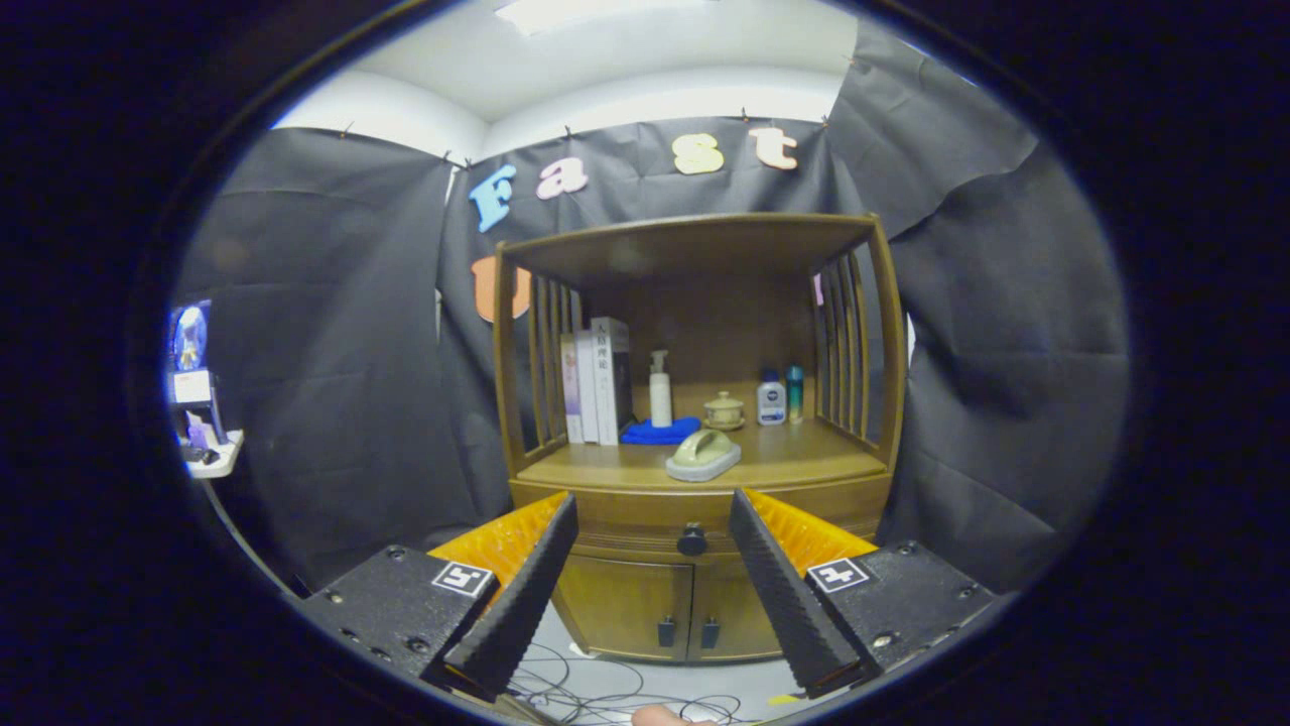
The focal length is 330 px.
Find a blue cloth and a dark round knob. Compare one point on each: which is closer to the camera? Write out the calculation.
Blue cloth: pixel (642, 435), depth ≈ 61.5 cm
Dark round knob: pixel (691, 546), depth ≈ 34.6 cm
Depths: 34.6 < 61.5
Closer to the camera: dark round knob
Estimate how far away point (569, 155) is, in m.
1.095
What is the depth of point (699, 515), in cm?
38.0
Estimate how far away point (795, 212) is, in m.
1.029
